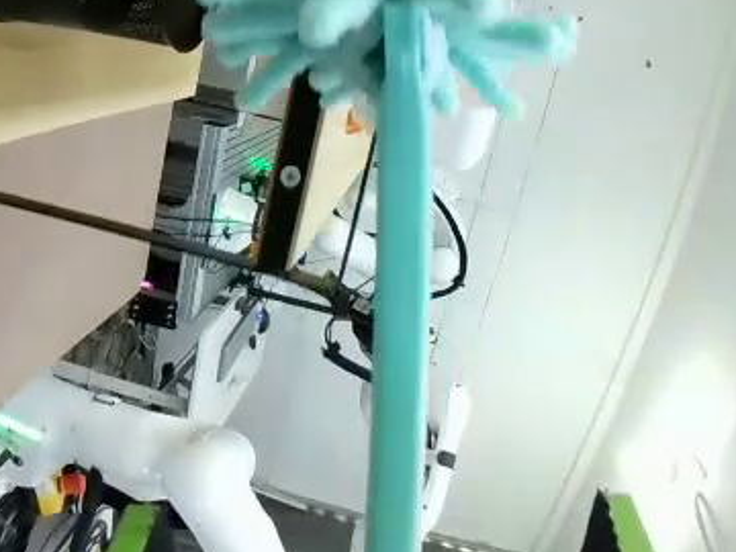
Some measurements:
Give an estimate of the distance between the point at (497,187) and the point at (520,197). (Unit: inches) 4.7 inches
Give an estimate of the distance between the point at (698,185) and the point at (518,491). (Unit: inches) 75.7 inches
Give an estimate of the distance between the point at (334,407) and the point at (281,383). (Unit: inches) 12.9 inches
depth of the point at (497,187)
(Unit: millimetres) 3572 millimetres
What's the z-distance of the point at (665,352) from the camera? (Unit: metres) 3.307 metres
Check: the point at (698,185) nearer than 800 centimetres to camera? yes
